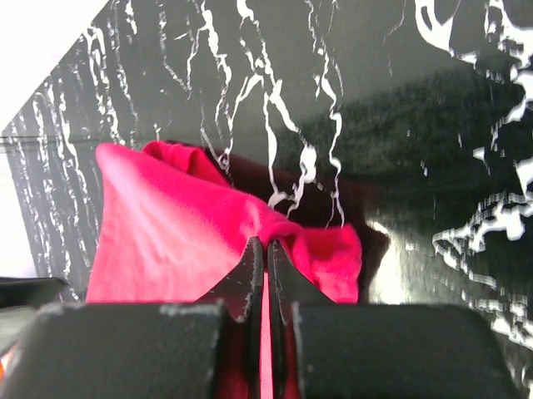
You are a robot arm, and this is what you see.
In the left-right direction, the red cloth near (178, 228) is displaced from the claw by 2 in to the left.
